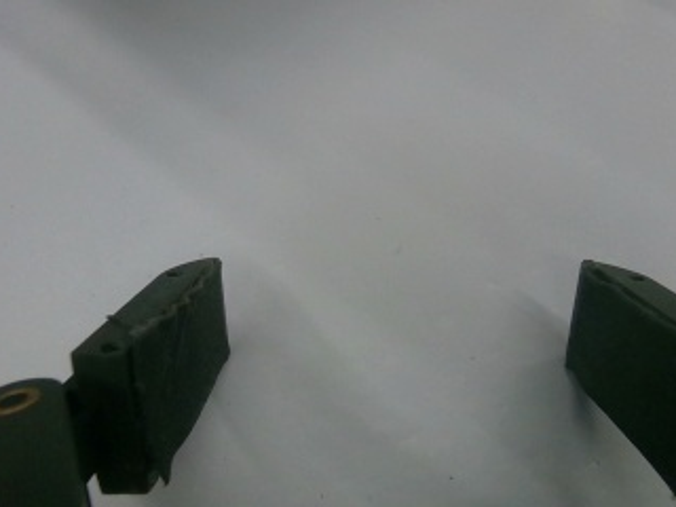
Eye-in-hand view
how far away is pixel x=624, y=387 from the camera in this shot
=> About 0.07 m.
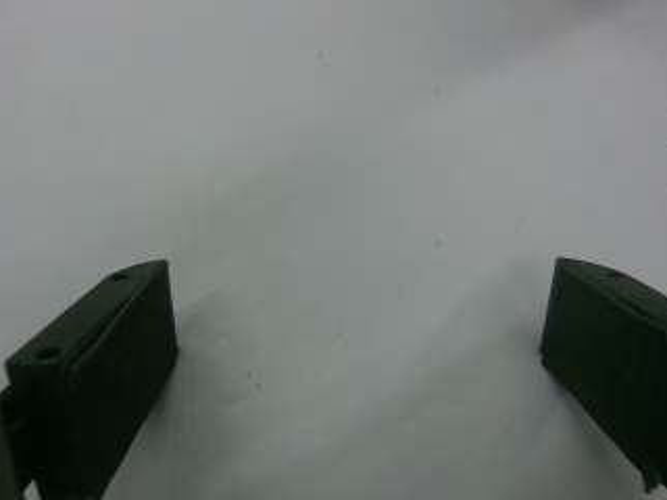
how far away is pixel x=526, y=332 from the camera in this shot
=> About 0.11 m.
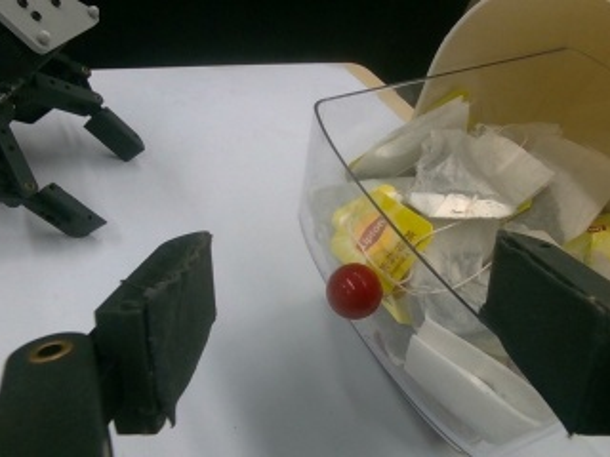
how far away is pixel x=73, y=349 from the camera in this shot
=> About 0.06 m.
